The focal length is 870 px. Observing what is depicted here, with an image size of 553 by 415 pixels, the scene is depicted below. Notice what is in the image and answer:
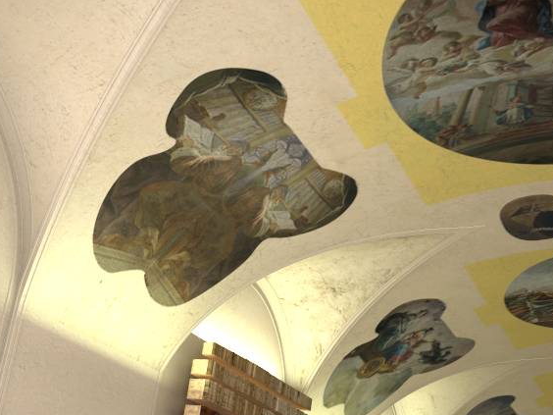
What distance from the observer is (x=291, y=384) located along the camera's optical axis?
16573 millimetres

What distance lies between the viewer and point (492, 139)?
11.7 meters

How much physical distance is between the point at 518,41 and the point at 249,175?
3.70 meters

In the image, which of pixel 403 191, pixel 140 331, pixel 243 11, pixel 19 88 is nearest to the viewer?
pixel 243 11

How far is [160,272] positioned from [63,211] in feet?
6.86

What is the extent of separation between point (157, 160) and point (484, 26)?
13.1ft

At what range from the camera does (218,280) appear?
1268 cm

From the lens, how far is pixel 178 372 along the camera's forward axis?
13139 mm

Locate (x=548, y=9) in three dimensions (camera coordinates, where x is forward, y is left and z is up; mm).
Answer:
(9221, -2811, 2035)

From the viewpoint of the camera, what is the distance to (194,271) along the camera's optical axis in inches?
481

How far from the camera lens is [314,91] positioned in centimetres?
1045

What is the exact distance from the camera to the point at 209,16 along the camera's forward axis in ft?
29.8

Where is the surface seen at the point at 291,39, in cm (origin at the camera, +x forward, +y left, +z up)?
(963, -16, 181)

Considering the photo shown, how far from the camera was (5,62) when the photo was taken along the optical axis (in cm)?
956

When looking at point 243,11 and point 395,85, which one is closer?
point 243,11

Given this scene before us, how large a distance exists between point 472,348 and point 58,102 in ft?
40.4

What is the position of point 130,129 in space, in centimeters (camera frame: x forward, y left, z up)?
(989, 164, 88)

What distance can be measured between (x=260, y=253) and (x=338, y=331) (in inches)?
150

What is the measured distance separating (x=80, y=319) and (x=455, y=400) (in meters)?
13.7

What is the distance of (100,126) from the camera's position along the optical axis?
9628mm

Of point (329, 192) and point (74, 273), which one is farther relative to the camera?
point (329, 192)

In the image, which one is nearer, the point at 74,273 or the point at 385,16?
the point at 385,16

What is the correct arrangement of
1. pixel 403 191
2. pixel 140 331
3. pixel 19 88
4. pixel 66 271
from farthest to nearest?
pixel 403 191
pixel 140 331
pixel 66 271
pixel 19 88
